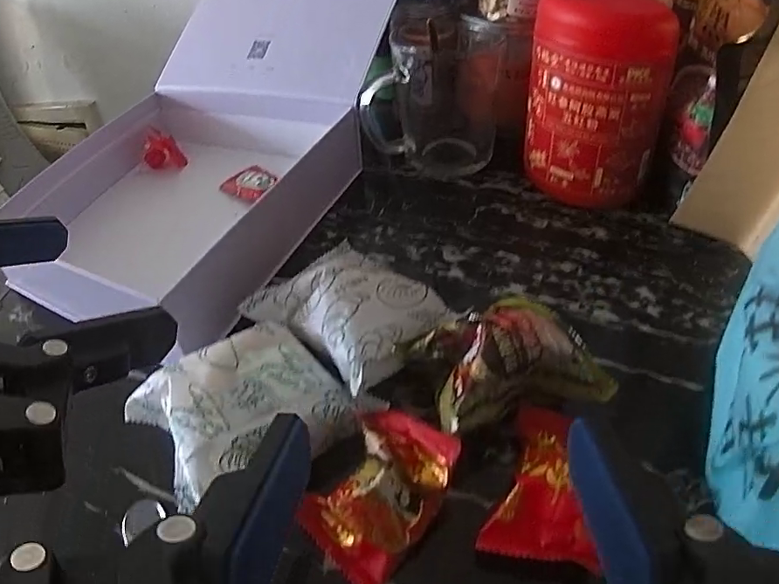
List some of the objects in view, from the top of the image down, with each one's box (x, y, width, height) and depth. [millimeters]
1. glass mug: [358, 5, 149, 173], 374 mm
2. red snack packet: [143, 128, 45, 42], 425 mm
3. red snack packet: [220, 165, 59, 38], 394 mm
4. white snack packet: [240, 244, 212, 151], 255 mm
5. green snack packet: [407, 297, 210, 136], 232 mm
6. white snack packet: [125, 324, 234, 187], 214 mm
7. red snack packet: [476, 407, 125, 167], 203 mm

